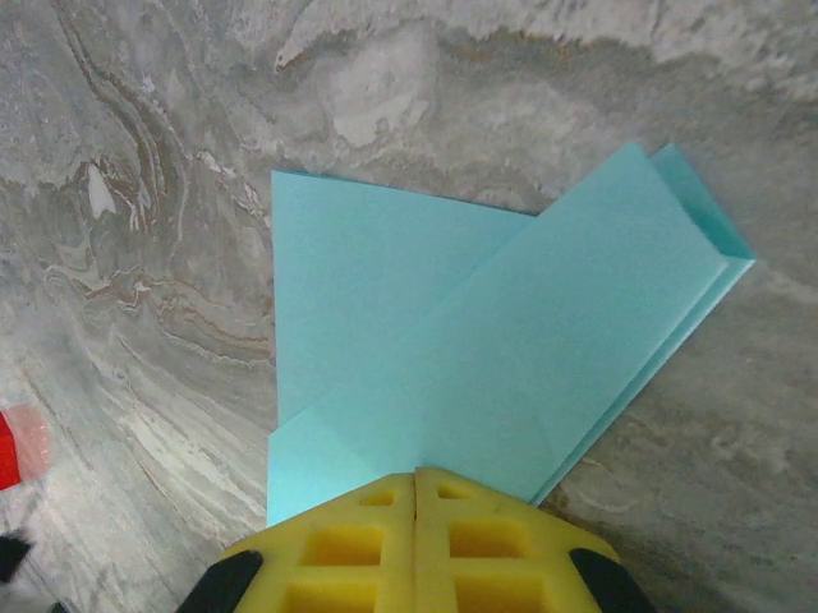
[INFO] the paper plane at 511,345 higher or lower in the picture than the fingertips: higher
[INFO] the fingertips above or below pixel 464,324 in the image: below
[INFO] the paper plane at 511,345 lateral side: right
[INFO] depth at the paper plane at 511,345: 7.4 centimeters
